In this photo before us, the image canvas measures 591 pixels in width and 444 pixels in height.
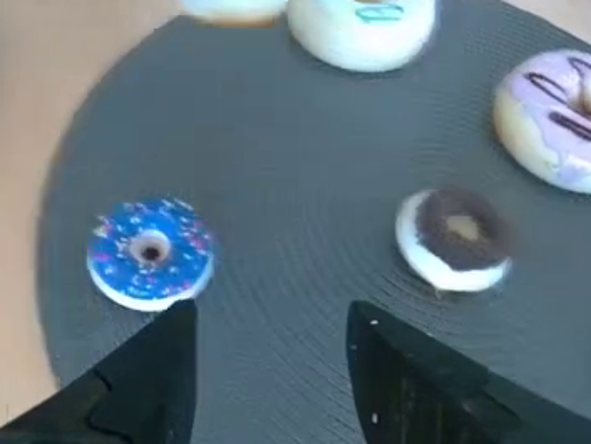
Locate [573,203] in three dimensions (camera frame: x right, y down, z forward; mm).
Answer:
(137, -9, 291)

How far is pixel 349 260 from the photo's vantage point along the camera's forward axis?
244 millimetres

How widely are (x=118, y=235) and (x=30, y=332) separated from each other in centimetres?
5.1

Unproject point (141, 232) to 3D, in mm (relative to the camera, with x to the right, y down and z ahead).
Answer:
(-62, 4, 211)

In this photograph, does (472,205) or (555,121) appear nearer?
(472,205)

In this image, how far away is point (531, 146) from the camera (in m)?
0.282

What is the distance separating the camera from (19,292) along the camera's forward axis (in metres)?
0.204

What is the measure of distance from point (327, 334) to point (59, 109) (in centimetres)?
17.2

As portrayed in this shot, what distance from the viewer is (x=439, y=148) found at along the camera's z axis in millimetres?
295

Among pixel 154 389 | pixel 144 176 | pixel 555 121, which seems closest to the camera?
pixel 154 389

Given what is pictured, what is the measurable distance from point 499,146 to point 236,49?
0.152 meters

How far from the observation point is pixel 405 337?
0.301 ft

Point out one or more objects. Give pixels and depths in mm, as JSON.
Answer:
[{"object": "purple mini", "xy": [551, 133], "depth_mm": 280}]

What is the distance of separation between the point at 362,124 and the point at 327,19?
0.199 ft

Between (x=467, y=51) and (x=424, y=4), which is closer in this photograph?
(x=424, y=4)

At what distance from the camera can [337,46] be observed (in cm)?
30.2

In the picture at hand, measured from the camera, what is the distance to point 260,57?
31.0 cm

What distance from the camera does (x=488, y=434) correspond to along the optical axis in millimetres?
64
